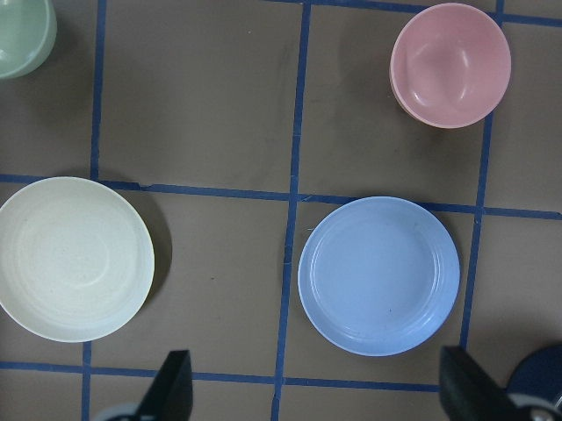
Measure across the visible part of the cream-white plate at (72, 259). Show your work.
True size ≈ 19.9 cm
Opposite edges: (77, 178), (77, 342)
Apparent size = 342 - 178 = 164 px
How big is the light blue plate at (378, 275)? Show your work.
True size ≈ 20.2 cm
Opposite edges: (298, 276), (460, 276)
Apparent size = 460 - 298 = 162 px
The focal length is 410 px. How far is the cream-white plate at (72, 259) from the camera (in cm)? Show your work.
Distance = focal length · true size / apparent size = 410 · 19.9 / 164 = 49.7 cm
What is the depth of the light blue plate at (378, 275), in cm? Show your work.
Distance = focal length · true size / apparent size = 410 · 20.2 / 162 = 51.1 cm
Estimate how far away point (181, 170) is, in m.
0.505
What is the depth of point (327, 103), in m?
0.504
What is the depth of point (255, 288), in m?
0.522
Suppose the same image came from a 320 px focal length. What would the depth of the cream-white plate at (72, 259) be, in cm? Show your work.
Distance = focal length · true size / apparent size = 320 · 19.9 / 164 = 38.8 cm
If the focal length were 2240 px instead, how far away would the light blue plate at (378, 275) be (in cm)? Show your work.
Distance = focal length · true size / apparent size = 2240 · 20.2 / 162 = 279.3 cm
